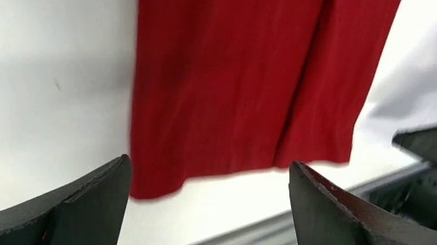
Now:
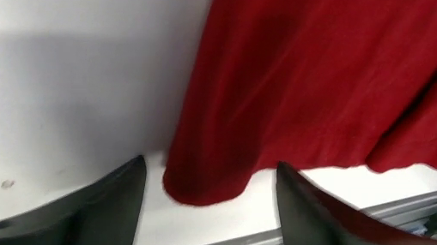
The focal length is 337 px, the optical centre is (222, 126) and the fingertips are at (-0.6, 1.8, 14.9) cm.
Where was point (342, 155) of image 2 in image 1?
[246, 162]
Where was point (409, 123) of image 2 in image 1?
[289, 130]
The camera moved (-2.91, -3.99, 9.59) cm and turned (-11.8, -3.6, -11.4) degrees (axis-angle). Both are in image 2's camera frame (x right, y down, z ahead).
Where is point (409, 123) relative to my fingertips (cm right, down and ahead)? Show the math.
Same point in image 1: (289, 130)
Lens distortion: small
Corrected for the turn = (289, 130) rotated by (11.8, 3.6, 11.4) degrees = (317, 76)
Shift in x = 317 - 409 = -92 px
Pixels from centre = 317 - 222 = 95 px
Depth = (focal length * move right - pixels from centre * move ahead) / shift = (337 * (-2.91) - 95 * 9.59) / (-92) = (-980.67 - 911.05) / (-92) = -1891.72 / (-92) = 20.6 cm
Right of the camera = (x - centre x) * depth / focal length = (409 - 222) * 20.6 / 337 = 11.4 cm
Down from the camera = (y - centre y) * depth / focal length = (123 - 126) * 20.6 / 337 = -0.2 cm
From the fingertips = (right, down, depth) - fingertips = (11.4, -0.2, 20.6) - (-0.6, 1.8, 14.9) = (12.0, -2.0, 5.7) cm
Would closing now pinch that exact spot? no
